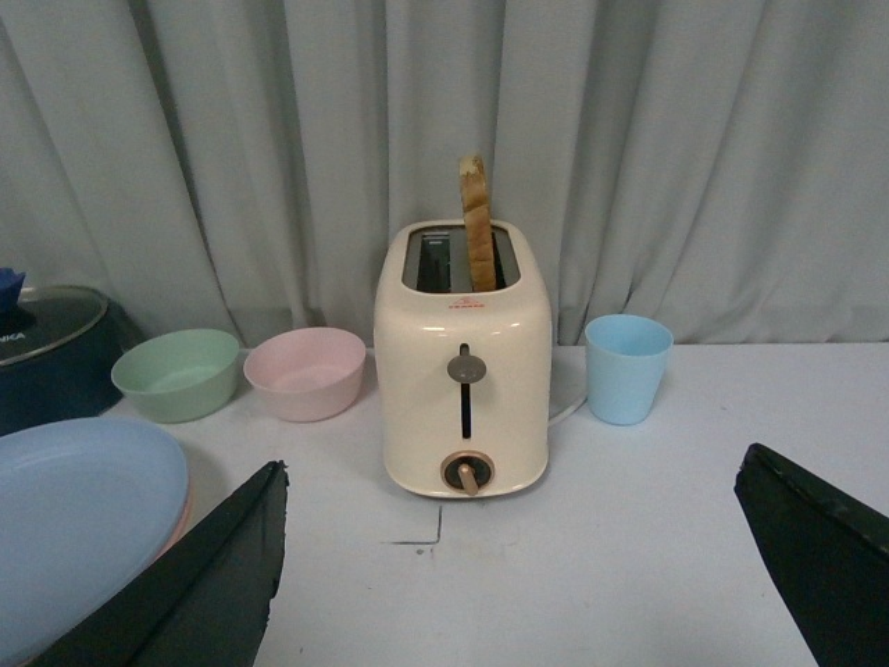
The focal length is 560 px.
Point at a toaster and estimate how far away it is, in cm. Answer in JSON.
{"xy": [464, 355], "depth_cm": 34.8}
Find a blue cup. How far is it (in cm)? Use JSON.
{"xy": [628, 396], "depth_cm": 48.4}
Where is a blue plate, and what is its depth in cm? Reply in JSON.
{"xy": [93, 489], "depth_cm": 43.7}
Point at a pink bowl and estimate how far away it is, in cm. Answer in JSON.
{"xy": [303, 374], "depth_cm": 58.2}
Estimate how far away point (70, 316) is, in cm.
53.0
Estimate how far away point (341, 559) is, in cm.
38.5
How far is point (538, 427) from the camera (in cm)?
39.9
